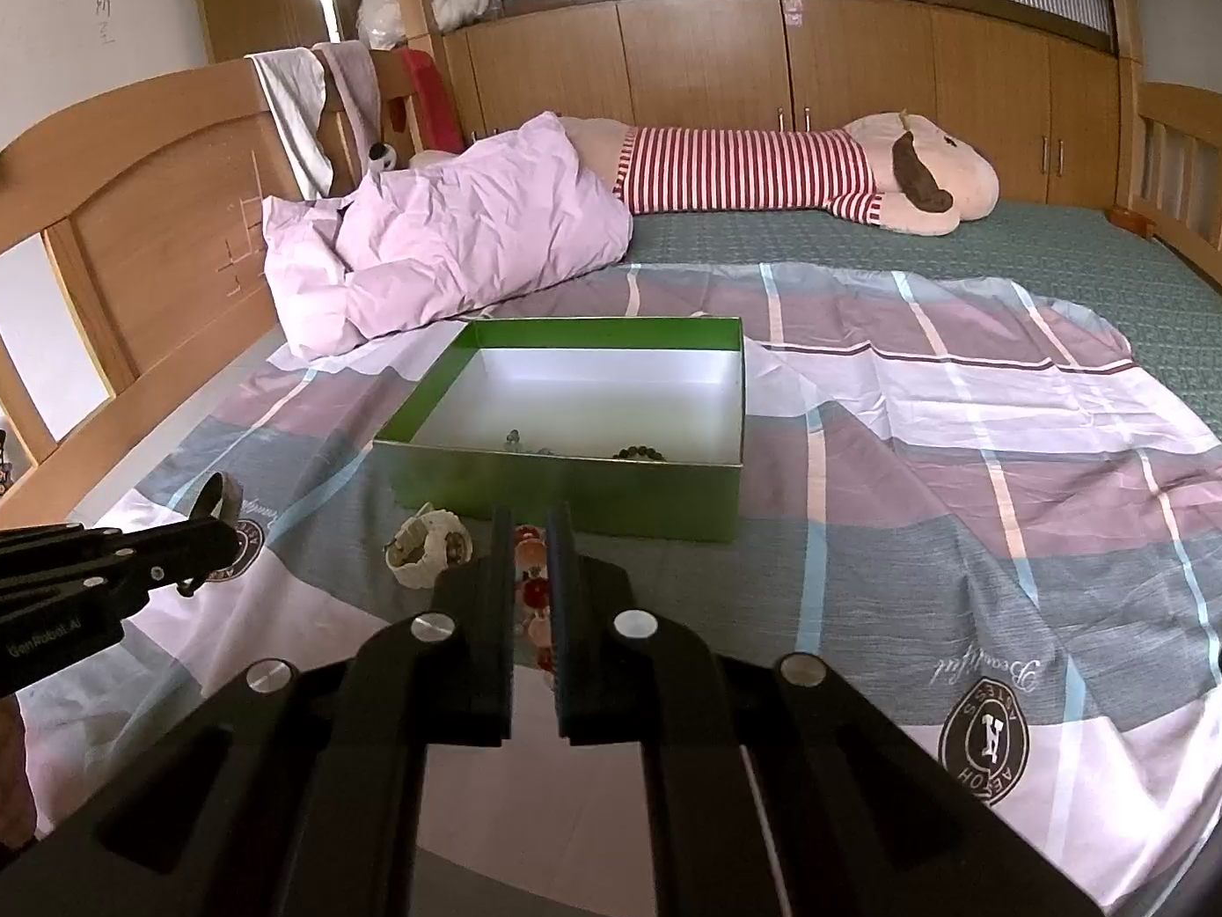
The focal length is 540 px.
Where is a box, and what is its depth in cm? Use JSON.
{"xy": [583, 387], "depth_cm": 53.8}
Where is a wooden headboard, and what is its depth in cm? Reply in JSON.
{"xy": [143, 185], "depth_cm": 53.1}
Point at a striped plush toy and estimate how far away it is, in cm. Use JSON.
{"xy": [891, 169], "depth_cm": 78.3}
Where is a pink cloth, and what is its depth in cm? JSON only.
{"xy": [490, 224], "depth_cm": 73.3}
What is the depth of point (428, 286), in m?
0.70
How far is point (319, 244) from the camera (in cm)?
72.3
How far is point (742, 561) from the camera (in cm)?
33.2
